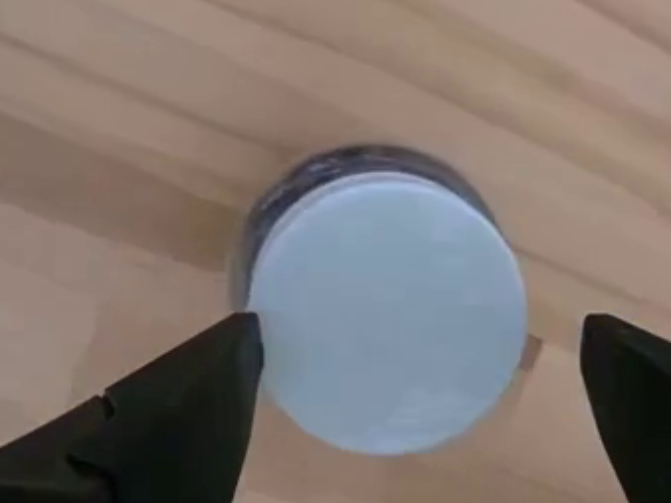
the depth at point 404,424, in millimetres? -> 118 mm
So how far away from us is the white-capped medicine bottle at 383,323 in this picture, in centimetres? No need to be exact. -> 11 cm
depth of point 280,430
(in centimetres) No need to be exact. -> 24 cm
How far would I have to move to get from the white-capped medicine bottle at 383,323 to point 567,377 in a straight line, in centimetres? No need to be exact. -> 15 cm
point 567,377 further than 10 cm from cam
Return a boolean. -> true
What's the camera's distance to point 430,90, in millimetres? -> 221 mm
